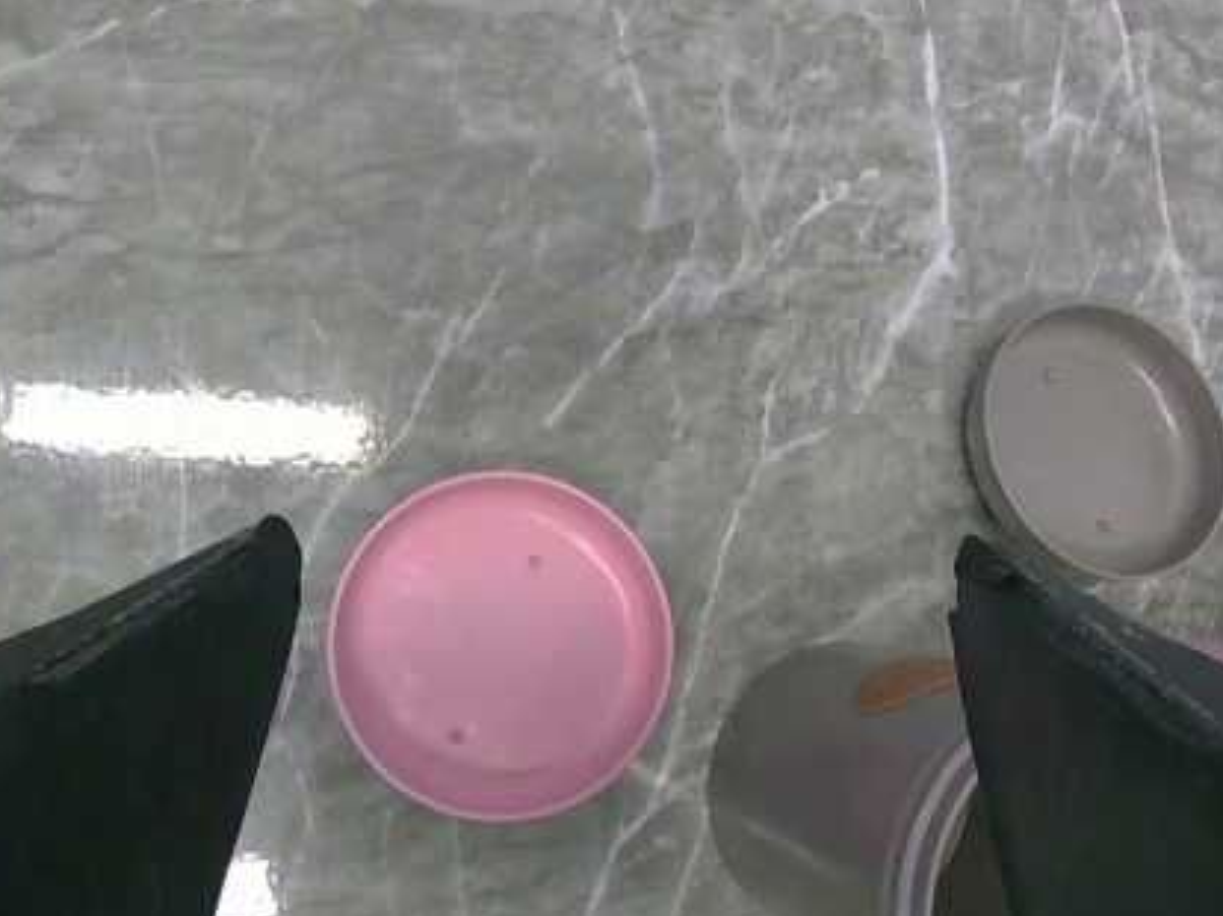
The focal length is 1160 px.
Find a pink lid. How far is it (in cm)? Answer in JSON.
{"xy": [497, 613], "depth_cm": 39.5}
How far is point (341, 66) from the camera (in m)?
0.40
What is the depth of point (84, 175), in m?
0.38
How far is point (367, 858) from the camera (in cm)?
38.4
